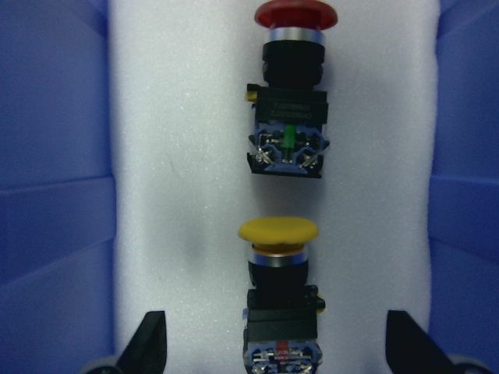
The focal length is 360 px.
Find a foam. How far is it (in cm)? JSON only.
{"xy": [185, 58], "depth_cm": 18.9}
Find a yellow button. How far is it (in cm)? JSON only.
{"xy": [267, 230], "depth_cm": 17.2}
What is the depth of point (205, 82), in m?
0.190
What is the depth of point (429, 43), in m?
0.187
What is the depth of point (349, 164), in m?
0.193
